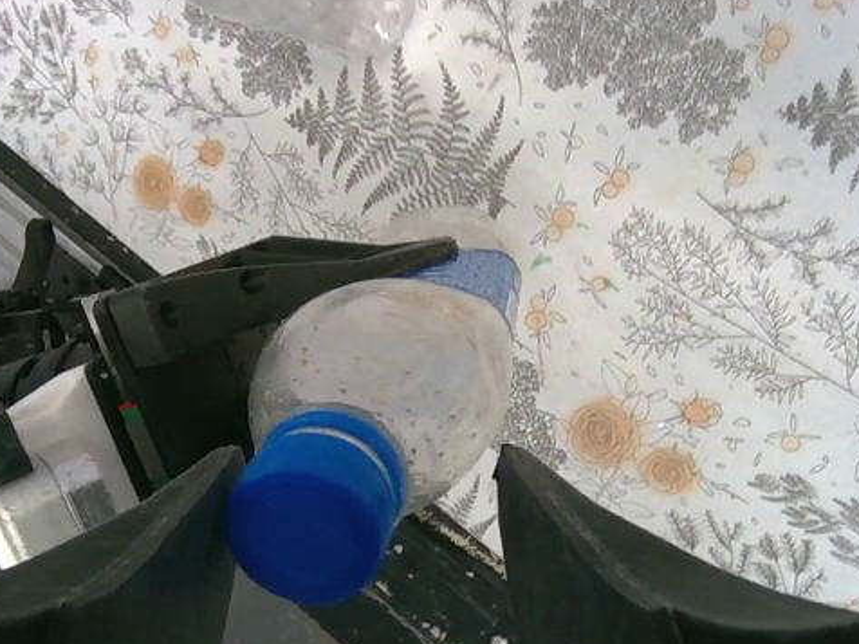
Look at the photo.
Q1. Does a band rising from the image's bottom edge touch the bottle near x=379, y=392 before it touches the blue cap near x=318, y=495?
A. yes
B. no
A1. B

Q2. With pixel rows counted downward from the top edge, which has the larger row number, the blue cap near x=318, y=495 or the bottle near x=379, y=392?
A. the bottle
B. the blue cap
A2. B

